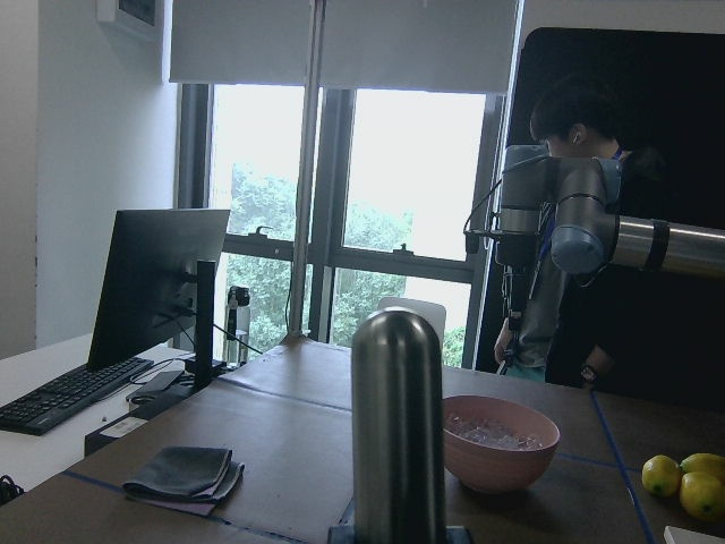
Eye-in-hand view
[request] What is the depth value of the point at (709,448) (cm)?
[reply] approximately 103.5 cm
[request] Please estimate how far the point at (709,448) lies from the point at (580,32). (in cm)
[reply] approximately 212.7 cm
[request] The point at (104,517) vs the point at (580,32): is the first one nearer the camera?
[reply] yep
